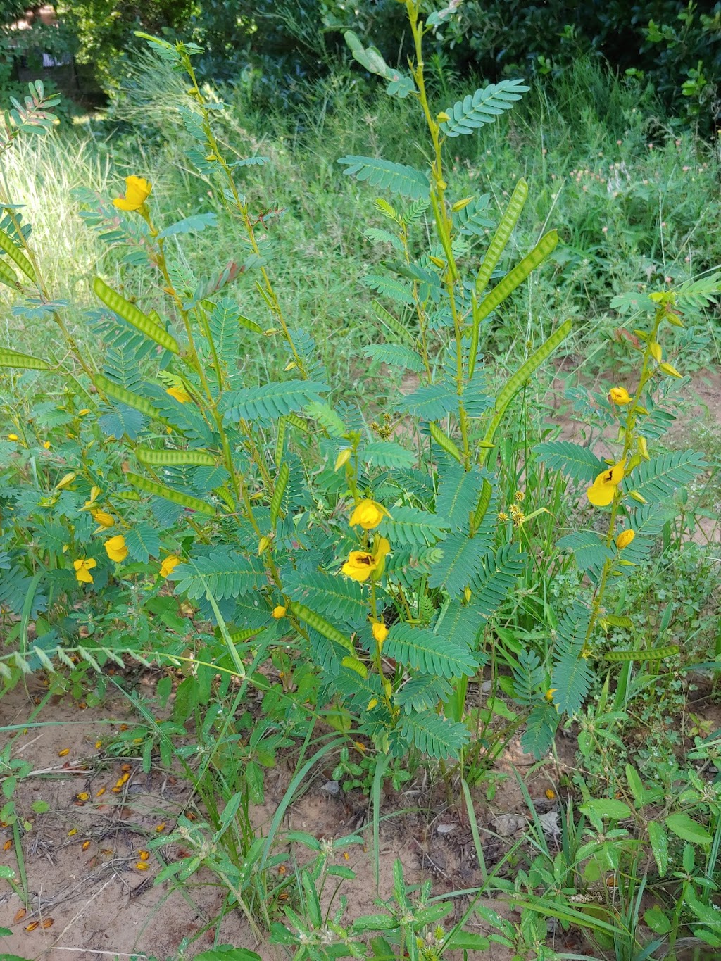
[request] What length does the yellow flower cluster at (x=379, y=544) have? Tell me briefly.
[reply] 0.036 m end to end.
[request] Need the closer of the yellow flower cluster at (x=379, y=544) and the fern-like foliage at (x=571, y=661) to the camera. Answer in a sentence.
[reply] The yellow flower cluster is closer to the camera.
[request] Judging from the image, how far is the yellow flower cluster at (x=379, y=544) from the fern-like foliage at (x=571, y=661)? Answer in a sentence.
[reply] I'd say 0.154 m.
